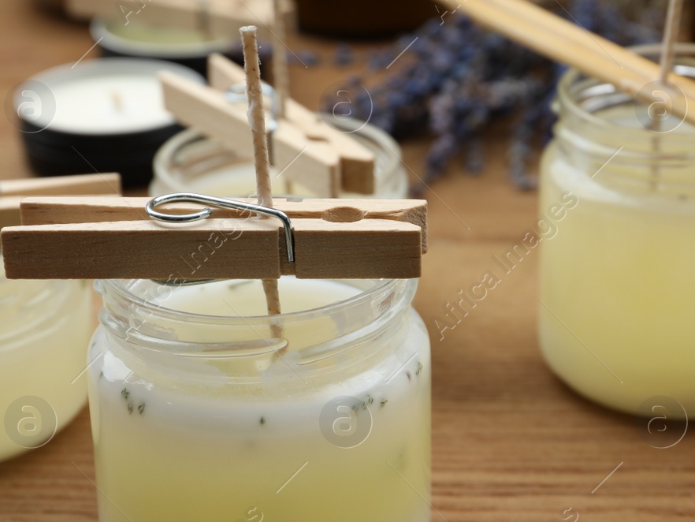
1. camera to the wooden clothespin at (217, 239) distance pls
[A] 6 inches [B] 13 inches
B
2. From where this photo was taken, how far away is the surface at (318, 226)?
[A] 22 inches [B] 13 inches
B
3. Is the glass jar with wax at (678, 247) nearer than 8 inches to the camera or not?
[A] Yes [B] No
B
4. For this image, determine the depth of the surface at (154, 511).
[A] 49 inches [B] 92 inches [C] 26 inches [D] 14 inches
D
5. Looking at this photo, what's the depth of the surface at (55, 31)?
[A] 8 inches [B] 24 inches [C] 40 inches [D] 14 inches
B
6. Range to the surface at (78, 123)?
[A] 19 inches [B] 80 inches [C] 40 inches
A
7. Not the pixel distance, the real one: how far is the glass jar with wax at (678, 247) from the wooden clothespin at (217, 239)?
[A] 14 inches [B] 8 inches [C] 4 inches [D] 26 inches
C
